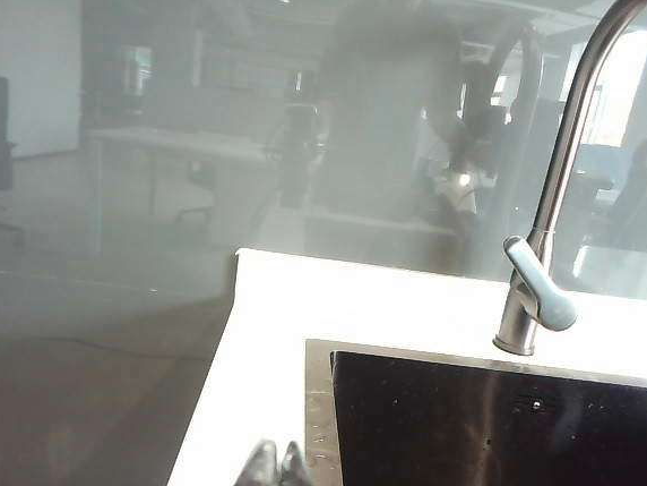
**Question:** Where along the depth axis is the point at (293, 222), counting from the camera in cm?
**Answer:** About 63.2 cm.

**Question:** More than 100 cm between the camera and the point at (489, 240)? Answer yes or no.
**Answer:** No.

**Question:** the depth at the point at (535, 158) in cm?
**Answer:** About 62.4 cm.

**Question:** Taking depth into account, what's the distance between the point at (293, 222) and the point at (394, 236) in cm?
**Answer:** About 12.7 cm.

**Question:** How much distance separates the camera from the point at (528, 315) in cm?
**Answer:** About 56.6 cm.

